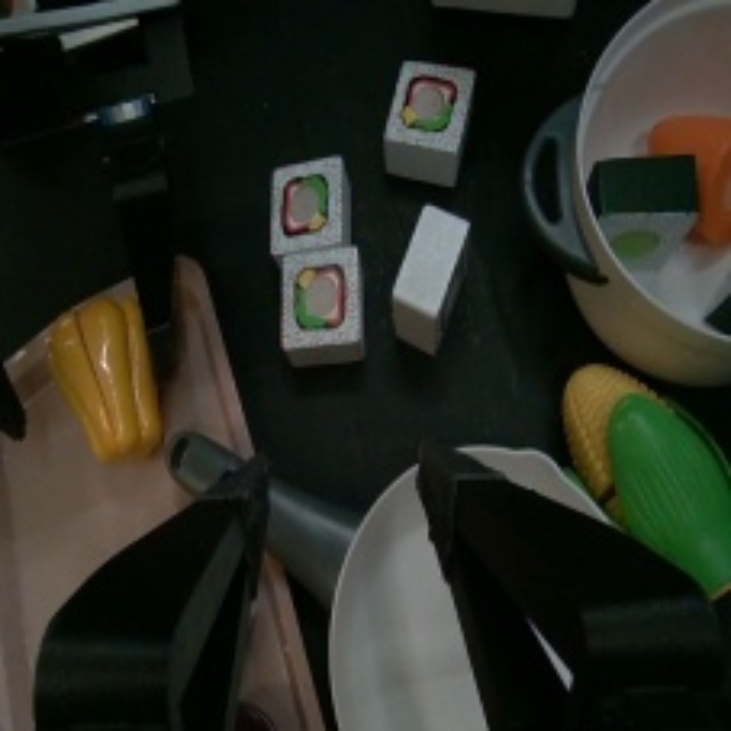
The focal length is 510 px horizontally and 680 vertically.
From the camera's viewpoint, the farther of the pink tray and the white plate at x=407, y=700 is the pink tray.
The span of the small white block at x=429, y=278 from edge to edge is 2.4 centimetres.
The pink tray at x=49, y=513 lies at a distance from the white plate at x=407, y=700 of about 19.7 centimetres.
